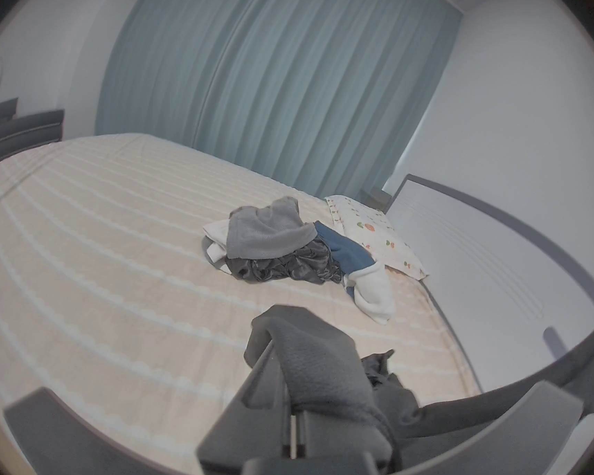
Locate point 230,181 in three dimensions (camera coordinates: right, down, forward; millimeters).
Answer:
(-313, -265, 798)

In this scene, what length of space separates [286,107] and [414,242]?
4.301 ft

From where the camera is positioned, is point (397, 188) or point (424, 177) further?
point (397, 188)

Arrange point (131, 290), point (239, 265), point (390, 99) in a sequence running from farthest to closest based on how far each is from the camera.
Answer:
point (390, 99)
point (239, 265)
point (131, 290)

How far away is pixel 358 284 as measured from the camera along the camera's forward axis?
403 millimetres

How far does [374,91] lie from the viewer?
3.746 ft

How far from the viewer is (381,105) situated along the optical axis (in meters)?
1.191

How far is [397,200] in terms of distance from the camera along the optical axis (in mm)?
1135

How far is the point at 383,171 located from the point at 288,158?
83.6 centimetres

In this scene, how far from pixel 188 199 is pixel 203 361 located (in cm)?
47.9

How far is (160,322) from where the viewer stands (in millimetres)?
199

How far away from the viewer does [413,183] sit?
3.337 feet

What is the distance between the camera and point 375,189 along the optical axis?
59.02 inches

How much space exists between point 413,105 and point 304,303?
1.768m

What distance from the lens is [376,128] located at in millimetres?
1288

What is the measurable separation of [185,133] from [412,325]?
2.005 metres

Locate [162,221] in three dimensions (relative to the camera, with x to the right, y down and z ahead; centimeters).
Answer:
(-32.3, -4.1, 36.7)

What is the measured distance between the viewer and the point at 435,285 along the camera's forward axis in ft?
2.011

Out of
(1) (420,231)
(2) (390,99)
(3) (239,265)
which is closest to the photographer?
(3) (239,265)

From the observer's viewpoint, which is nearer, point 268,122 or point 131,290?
point 131,290

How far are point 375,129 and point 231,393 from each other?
1.722 meters

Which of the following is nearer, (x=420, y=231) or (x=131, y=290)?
(x=131, y=290)

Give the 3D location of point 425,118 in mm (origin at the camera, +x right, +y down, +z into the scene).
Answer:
(1045, -979, 1118)
